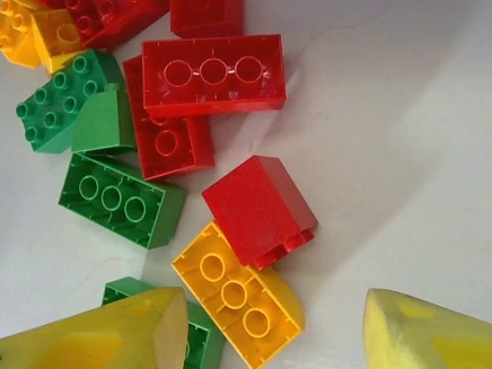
<question>From the camera's perspective, does the hand sit right or left of the yellow brick @ (238, 296)?</question>
<answer>right</answer>
<question>Assuming the yellow brick @ (238, 296) stays put, should the red brick @ (258, 210) be carried down or up in the picture to reach it?</question>
<answer>down</answer>
<question>Does the gripper undershoot the yellow brick @ (238, 296) with its fingertips when it advances 18 centimetres in its pointing direction? Return a boolean.</question>
<answer>False</answer>
